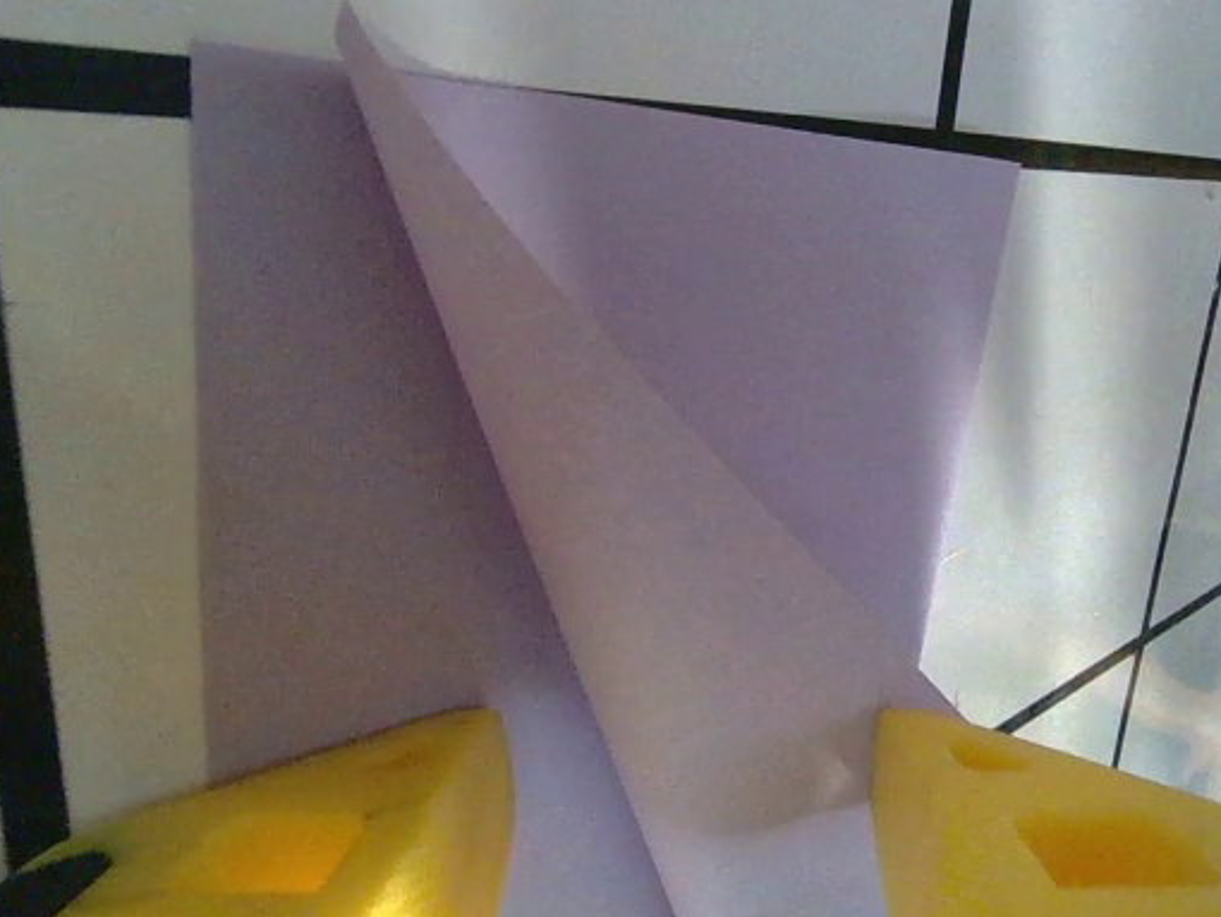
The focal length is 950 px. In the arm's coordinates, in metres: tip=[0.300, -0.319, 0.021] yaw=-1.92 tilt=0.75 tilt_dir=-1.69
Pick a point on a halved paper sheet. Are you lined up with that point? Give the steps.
Halved paper sheet: at (738, 676)
Where the gripper would land if lowered straight down: (682, 752)
Gap right in the image: about 0.003 m
Gap up in the image: about 0.009 m
Image right, in the arm's axes = (cos(yaw), sin(yaw)) = (cos(-1.92), sin(-1.92)) = (-0.342, -0.940)
Image up, in the arm's axes = (-sin(yaw), cos(yaw)) = (0.940, -0.342)
Move = gap right * image right + gap up * image up = 0.003 * (-0.342, -0.940) + 0.009 * (0.940, -0.342) = (0.007, -0.006) m
Goal = tip + move = (0.300, -0.319) + (0.007, -0.006) = (0.307, -0.325) m
Length of the move = sqrt(0.007^2 + (-0.006)^2) = 0.009 m
Lined up (within 0.02 m)? 0.009 < 0.02, so yes
